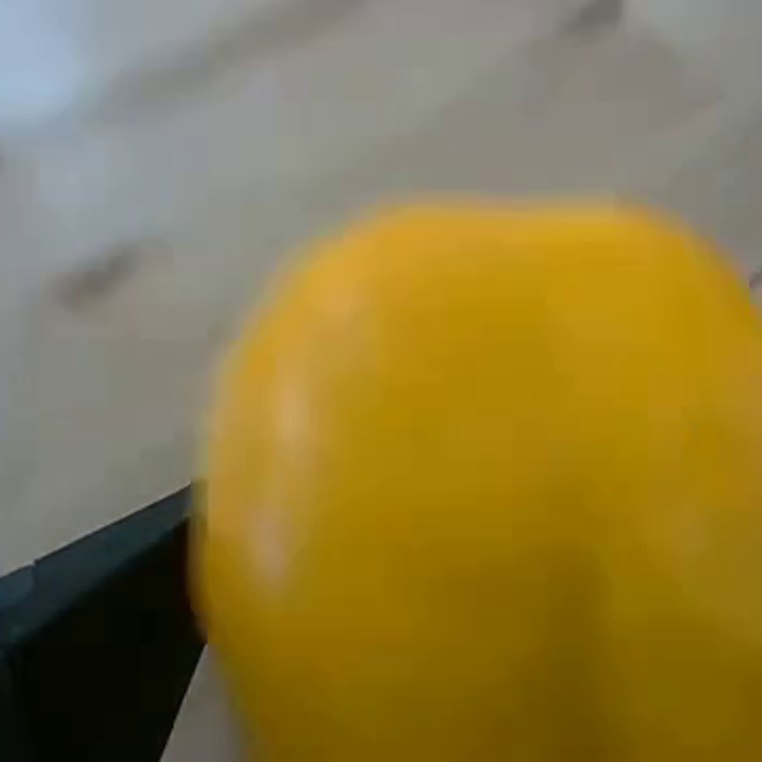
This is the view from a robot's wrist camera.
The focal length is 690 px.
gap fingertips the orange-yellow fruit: 4.7 centimeters
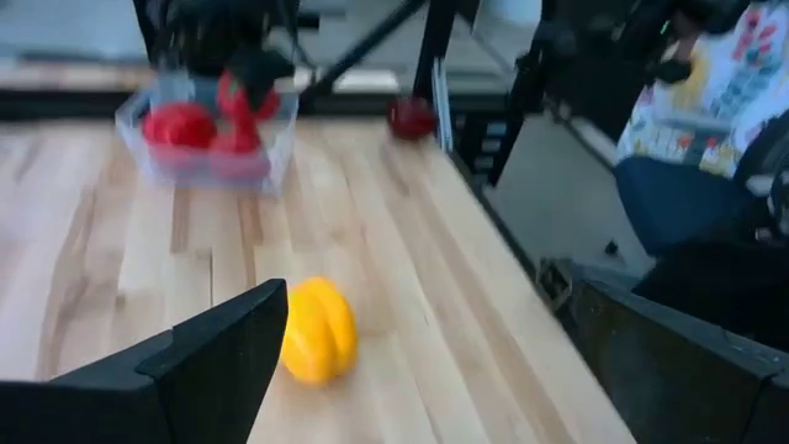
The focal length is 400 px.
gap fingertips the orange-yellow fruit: 24.0 centimeters
